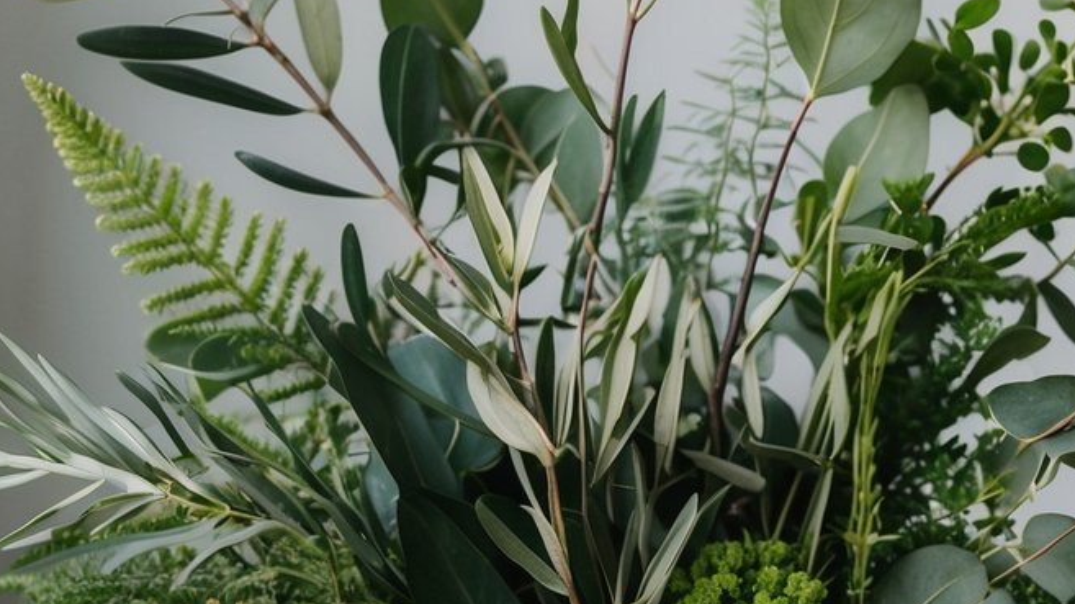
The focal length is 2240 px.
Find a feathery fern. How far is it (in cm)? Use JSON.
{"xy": [193, 251], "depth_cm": 72.6}
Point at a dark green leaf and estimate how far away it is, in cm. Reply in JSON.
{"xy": [210, 87], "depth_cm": 72.8}
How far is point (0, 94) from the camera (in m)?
1.06
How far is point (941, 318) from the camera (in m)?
0.77
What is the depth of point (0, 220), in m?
1.06
